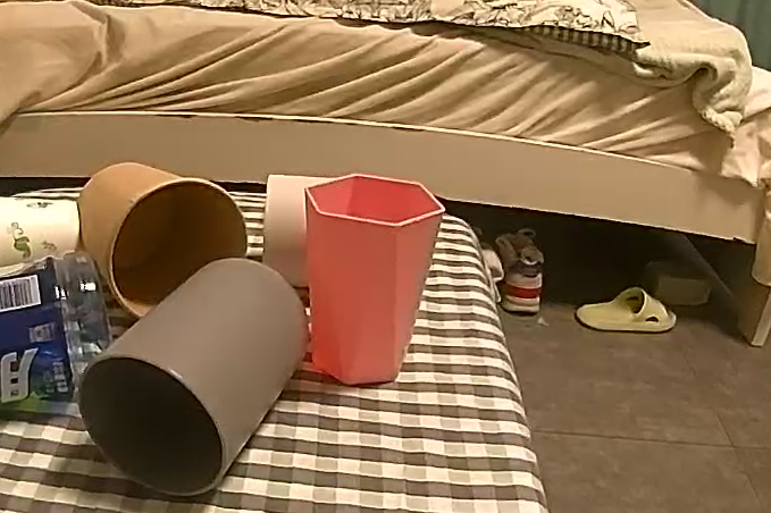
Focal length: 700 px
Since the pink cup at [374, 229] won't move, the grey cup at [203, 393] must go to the right in the image to meet it.
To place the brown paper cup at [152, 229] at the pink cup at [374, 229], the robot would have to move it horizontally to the right in the image.
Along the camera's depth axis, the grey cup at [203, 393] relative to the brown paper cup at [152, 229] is closer.
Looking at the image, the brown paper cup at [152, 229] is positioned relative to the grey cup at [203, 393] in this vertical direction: up.
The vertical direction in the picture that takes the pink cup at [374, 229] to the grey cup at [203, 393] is down.
